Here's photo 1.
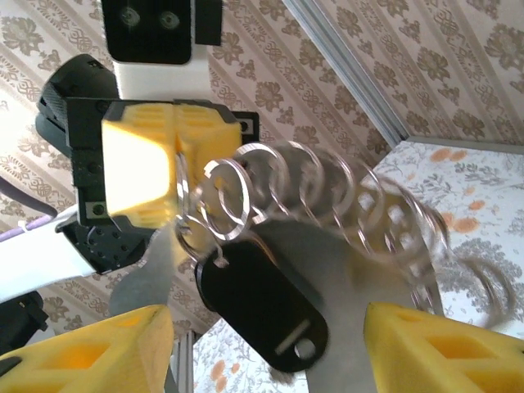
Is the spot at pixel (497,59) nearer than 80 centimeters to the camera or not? Yes
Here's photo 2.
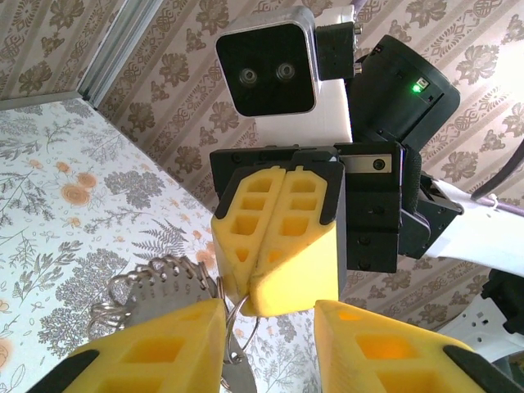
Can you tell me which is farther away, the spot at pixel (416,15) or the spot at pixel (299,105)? The spot at pixel (416,15).
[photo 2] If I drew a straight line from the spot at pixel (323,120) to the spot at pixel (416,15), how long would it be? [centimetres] Roughly 53.8 centimeters.
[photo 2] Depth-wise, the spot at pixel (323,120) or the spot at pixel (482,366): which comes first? The spot at pixel (482,366) is nearer the lens.
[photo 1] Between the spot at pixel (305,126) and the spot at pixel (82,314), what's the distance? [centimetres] approx 70.0 centimeters
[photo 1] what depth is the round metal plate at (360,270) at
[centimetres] 10.2 centimeters or so.
